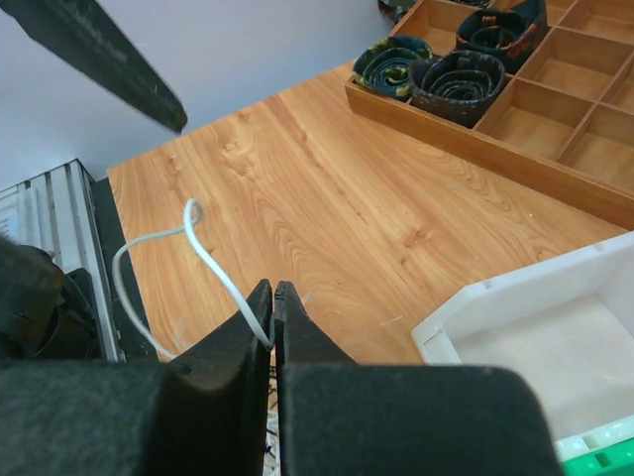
> From the camera, how far is point column 367, row 311? Use a full sentence.
The distance from the camera to point column 367, row 311 comes out to 40.5 cm.
> From the camera, how far is point column 34, row 132? Use a full sentence.
The distance from the camera to point column 34, row 132 comes out to 54.6 cm.
> From the camera, how far is point column 12, row 347? Use a full sentence.
The distance from the camera to point column 12, row 347 comes out to 30.7 cm.
> From the camera, how far is point column 249, row 36? Use a full sentence.
The distance from the camera to point column 249, row 36 comes out to 59.3 cm.
> From the camera, how far is point column 338, row 188? Use a full sentence.
The distance from the camera to point column 338, row 188 comes out to 49.9 cm.
> From the camera, how far is point column 268, row 143? Use a full sentence.
The distance from the camera to point column 268, row 143 comes out to 56.2 cm.
> How far away from the viewer does point column 616, row 258 sit? Use a full sentence.
In this image, the depth of point column 616, row 258 is roughly 33.4 cm.
> I need the actual distance from point column 249, row 36 to point column 34, row 132, not the on-screen one. Use a full sentence.
Between point column 249, row 36 and point column 34, row 132, the distance is 32.1 cm.
